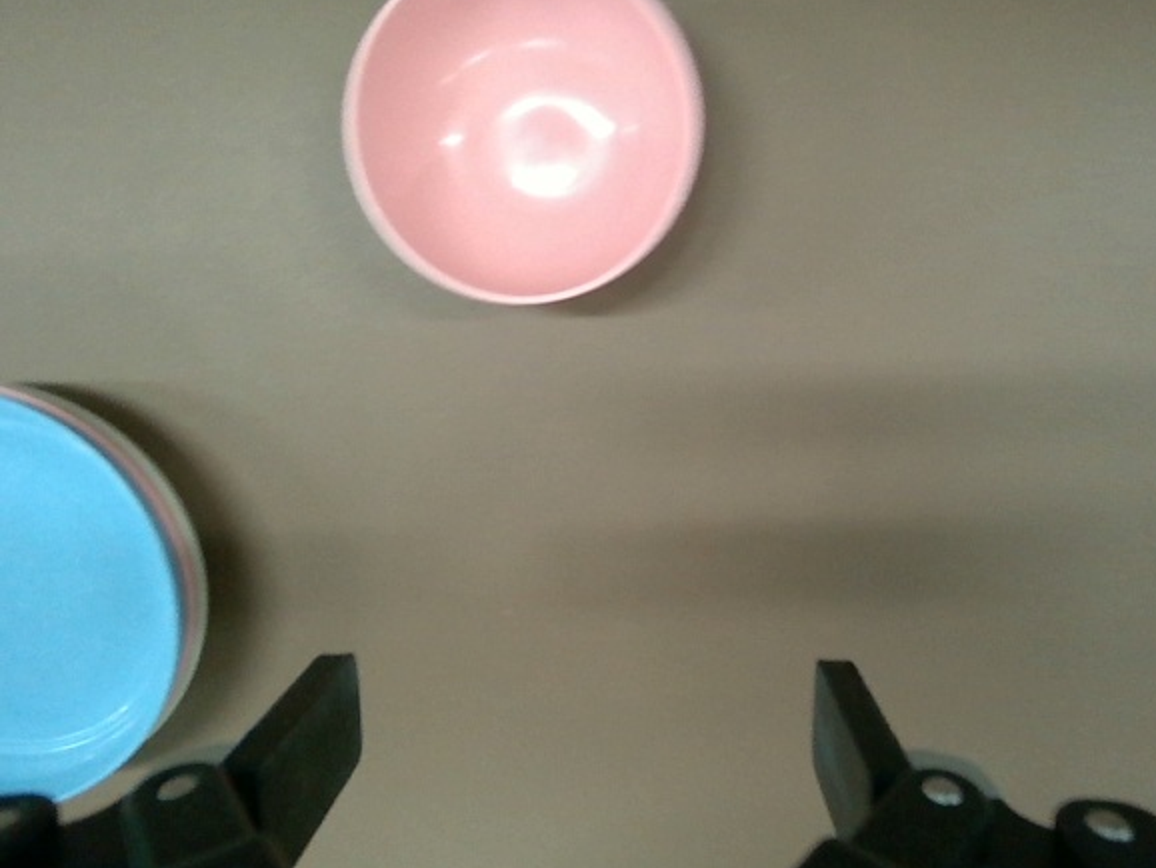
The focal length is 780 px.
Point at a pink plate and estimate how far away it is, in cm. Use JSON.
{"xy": [523, 105], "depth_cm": 34.1}
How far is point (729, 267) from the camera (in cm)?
35.5
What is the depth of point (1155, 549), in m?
0.36
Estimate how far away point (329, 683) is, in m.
0.14
